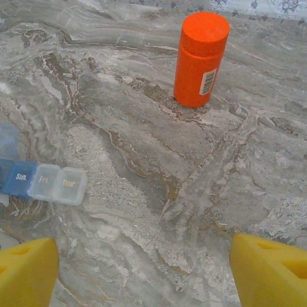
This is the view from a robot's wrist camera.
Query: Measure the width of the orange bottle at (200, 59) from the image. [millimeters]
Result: 51mm
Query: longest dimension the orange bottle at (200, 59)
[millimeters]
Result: 116mm
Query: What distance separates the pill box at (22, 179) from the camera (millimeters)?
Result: 278mm
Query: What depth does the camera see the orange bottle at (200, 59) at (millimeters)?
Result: 273mm
